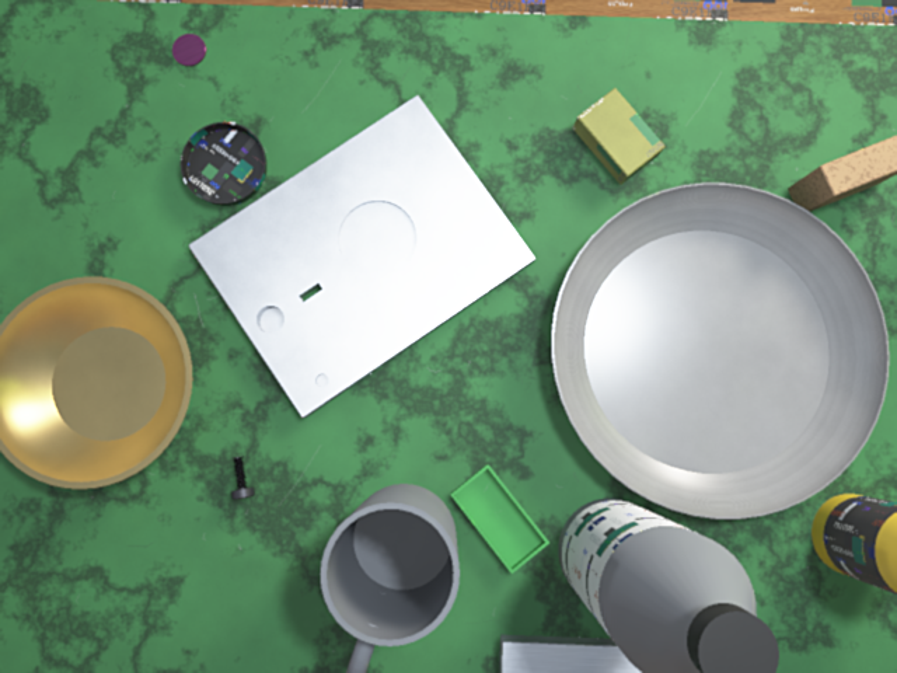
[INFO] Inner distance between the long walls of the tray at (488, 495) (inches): 1
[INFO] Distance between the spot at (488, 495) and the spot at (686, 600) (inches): 8
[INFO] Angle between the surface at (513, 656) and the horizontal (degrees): 0
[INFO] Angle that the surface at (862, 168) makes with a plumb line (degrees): 90
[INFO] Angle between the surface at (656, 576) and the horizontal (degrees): 63
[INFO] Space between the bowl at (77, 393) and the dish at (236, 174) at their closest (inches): 3
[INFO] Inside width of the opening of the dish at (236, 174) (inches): 2
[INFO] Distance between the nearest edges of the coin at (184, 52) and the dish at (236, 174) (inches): 2
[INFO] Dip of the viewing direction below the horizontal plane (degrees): 83
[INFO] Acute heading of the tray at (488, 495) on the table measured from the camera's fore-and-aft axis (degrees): 40
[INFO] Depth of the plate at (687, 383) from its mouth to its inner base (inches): 1
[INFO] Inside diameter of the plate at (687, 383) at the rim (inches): 9
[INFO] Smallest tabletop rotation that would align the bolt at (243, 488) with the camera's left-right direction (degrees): 80
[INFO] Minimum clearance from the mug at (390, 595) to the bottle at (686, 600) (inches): 3
